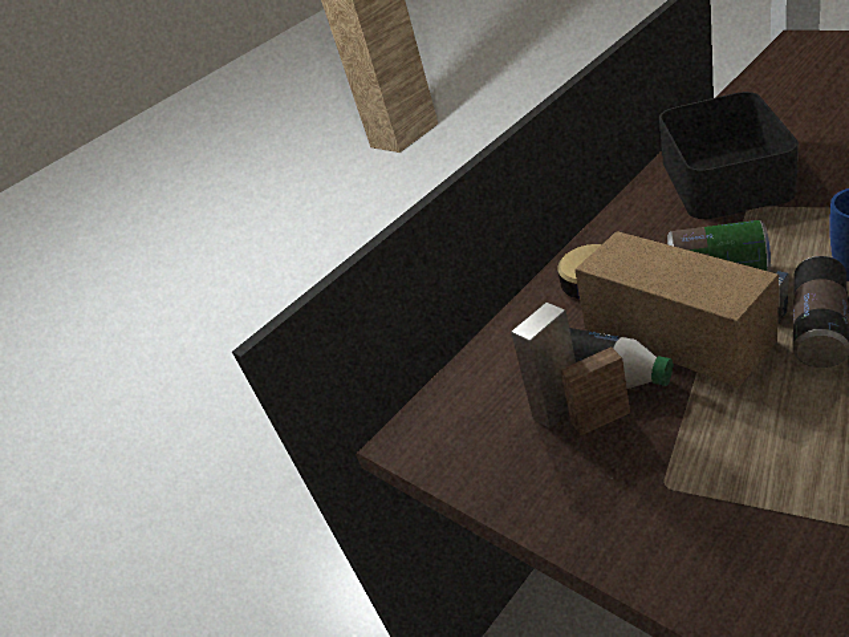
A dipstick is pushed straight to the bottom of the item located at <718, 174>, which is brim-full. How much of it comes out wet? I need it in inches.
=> 2.9
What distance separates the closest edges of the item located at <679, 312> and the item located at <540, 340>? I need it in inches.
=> 3.7
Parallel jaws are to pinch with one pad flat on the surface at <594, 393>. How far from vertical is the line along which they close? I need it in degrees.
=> 90
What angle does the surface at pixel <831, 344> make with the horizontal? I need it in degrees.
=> 89
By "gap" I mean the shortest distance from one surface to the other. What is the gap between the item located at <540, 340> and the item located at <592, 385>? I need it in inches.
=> 0.5
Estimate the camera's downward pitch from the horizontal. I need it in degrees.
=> 37
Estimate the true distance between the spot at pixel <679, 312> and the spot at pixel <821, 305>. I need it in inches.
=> 5.8
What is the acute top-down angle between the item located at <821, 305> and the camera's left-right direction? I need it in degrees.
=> 69
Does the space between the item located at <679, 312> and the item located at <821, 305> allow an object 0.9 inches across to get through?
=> No
